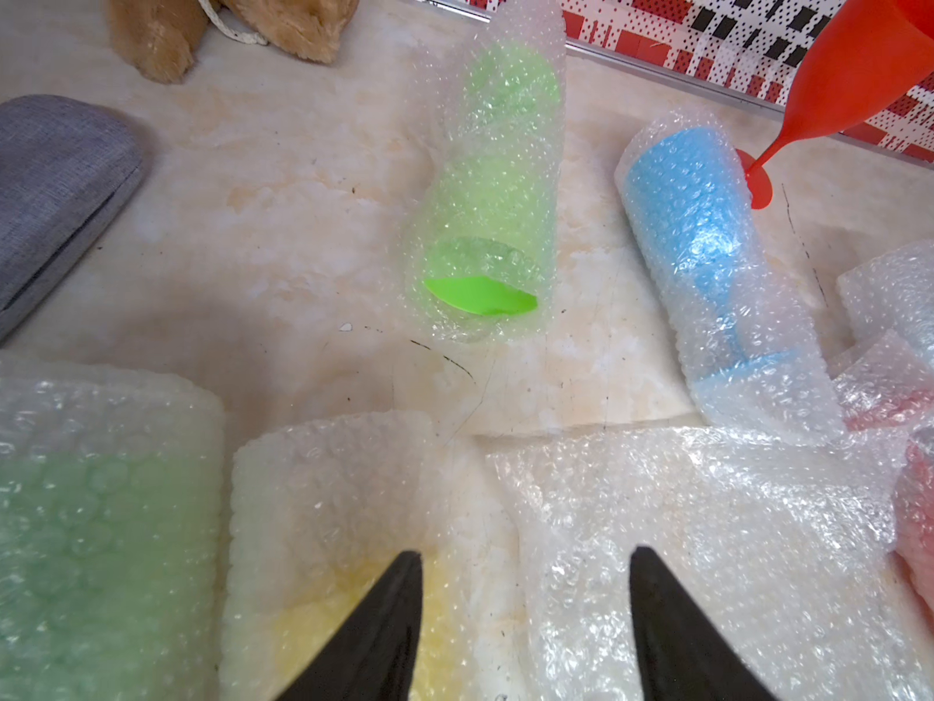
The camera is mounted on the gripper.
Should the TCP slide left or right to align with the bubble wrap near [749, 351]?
right
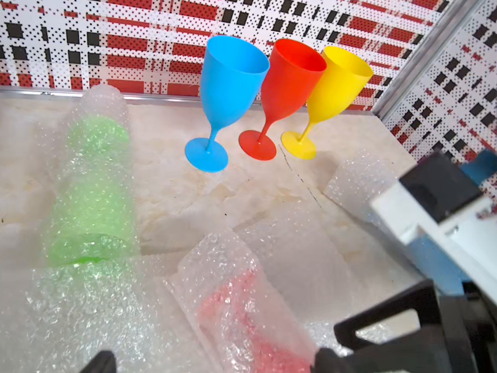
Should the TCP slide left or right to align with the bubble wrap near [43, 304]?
left
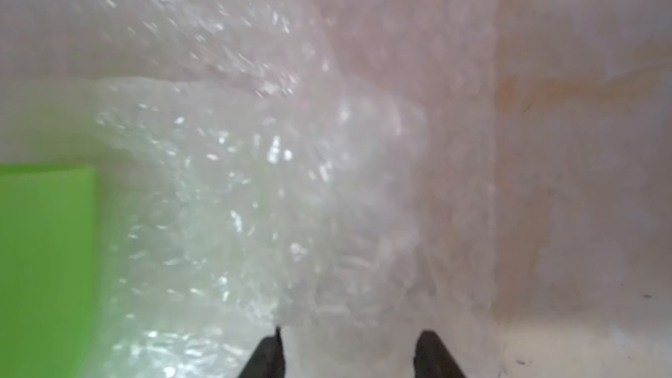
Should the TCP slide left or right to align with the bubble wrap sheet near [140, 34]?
left
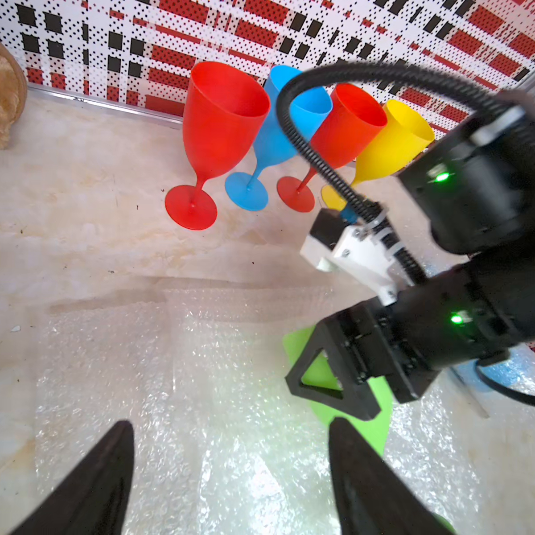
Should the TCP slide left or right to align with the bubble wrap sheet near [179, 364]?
left
